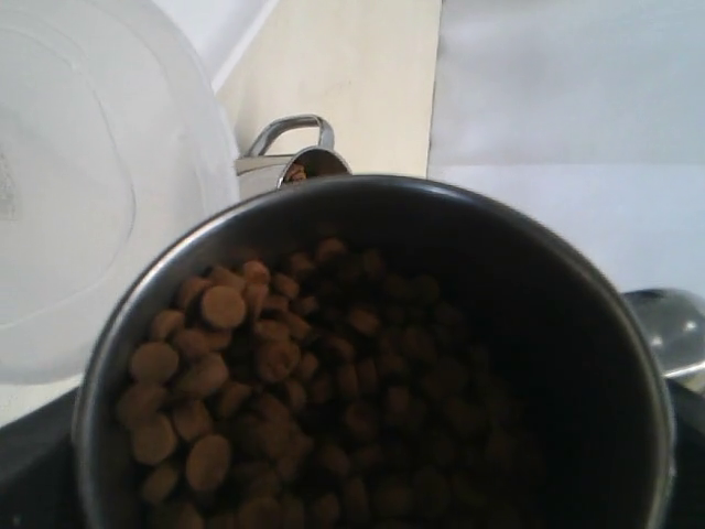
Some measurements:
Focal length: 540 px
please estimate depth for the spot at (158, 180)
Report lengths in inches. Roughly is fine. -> Approximately 6 in.
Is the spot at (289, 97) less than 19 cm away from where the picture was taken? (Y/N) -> N.
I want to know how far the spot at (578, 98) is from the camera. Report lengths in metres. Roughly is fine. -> Approximately 0.52 m.
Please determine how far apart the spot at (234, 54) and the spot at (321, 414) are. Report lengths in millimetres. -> Approximately 321 mm.
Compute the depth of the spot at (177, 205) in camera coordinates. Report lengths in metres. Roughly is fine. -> Approximately 0.14 m.
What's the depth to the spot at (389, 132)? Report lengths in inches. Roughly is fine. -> Approximately 21 in.
